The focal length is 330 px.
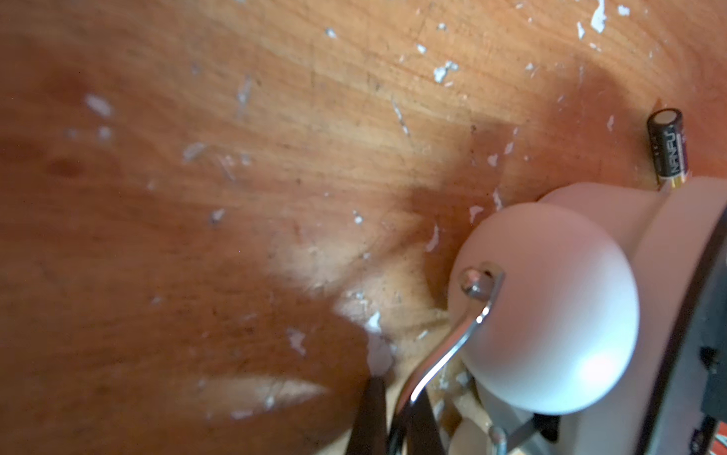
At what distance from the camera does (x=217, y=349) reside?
0.244 feet

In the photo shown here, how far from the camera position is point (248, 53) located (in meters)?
0.064

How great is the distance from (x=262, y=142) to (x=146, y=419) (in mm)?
54

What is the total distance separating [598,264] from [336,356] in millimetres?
67

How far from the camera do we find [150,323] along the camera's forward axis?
6.7 centimetres

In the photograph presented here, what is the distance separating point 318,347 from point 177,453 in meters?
0.032

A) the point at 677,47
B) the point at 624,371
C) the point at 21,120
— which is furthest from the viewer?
the point at 677,47

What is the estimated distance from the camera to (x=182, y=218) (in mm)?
66

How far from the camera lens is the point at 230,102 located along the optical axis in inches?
2.54

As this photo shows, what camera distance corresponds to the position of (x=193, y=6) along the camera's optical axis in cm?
5.8

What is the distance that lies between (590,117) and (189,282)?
14.8 cm

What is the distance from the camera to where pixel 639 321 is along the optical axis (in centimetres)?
7.5

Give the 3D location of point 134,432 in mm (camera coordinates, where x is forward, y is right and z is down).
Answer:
(70, -42, 35)

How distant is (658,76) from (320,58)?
18.3 cm

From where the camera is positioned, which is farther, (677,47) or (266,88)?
(677,47)

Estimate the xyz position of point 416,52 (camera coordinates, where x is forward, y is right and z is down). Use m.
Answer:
(0.081, 0.014, -0.041)

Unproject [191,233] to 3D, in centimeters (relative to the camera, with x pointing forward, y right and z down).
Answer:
(6.7, -3.1, 0.1)

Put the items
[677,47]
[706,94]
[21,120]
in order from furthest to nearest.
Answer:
[706,94] > [677,47] > [21,120]

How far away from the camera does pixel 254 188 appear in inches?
2.76

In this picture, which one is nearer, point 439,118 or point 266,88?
point 266,88

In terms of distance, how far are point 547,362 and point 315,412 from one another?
5.8cm

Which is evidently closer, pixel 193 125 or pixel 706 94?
pixel 193 125

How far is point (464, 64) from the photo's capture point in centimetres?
8.8
